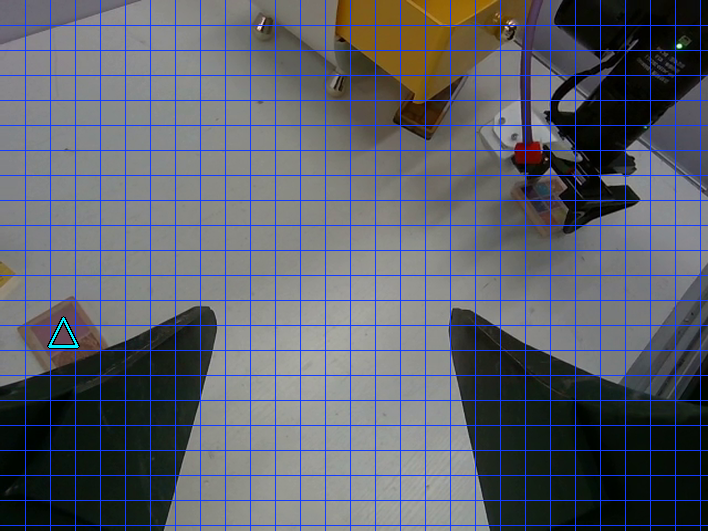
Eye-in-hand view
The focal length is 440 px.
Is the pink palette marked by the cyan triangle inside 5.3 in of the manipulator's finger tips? No
